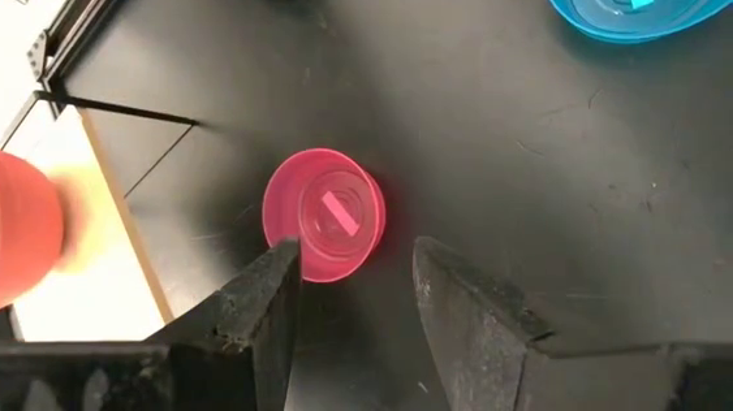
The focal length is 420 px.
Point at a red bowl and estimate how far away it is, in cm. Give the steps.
Location: (24, 224)
Endpoints: (17, 157), (23, 292)
Size in the image = √((23 - 17)² + (292 - 157)²) = 135 px
True size ≈ 11.5 cm
Distance = focal length × true size / size in the image = 420 × 11.5 / 135 = 35.8 cm
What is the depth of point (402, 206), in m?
0.379
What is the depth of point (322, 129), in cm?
42.2
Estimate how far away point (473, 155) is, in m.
0.351
